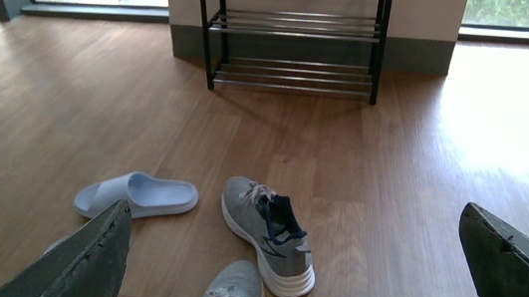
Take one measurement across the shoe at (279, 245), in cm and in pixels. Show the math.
Actual size: about 24.5 cm
Edges: (235, 176), (309, 291)
Apparent size = sqrt((309 - 235)^2 + (291 - 176)^2) = 137 px
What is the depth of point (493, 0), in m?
1.553
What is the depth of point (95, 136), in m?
1.016
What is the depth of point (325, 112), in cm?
111.9
